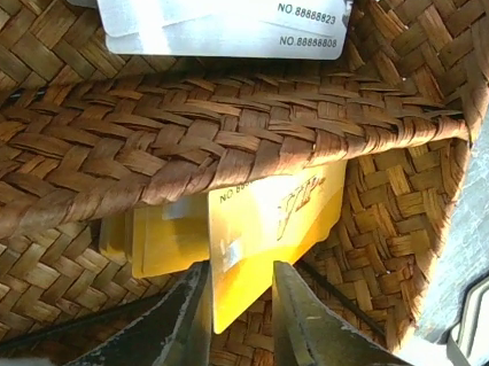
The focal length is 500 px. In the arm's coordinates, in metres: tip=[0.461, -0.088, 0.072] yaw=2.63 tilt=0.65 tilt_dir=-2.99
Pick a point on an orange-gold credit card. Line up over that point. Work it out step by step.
Orange-gold credit card: pixel (274, 216)
Spot straight below the gripper: (223, 251)
Error right in the picture ≈ 0.023 m
Error up in the picture ≈ 0.004 m
Picture right, in the arm's axes = (cos(yaw), sin(yaw)) = (cos(2.63), sin(2.63)) = (-0.872, 0.490)
Picture up, in the arm's axes = (-sin(yaw), cos(yaw)) = (-0.490, -0.872)
Move = error right * picture right + error up * picture up = 0.023 * (-0.872, 0.490) + 0.004 * (-0.490, -0.872) = (-0.022, 0.008) m
Target = tip + move = (0.461, -0.088) + (-0.022, 0.008) = (0.439, -0.080) m
Length of the move = sqrt((-0.022)^2 + 0.008^2) = 0.023 m
Lined up to begin with (within 0.02 m)? 0.023 >= 0.02, so no
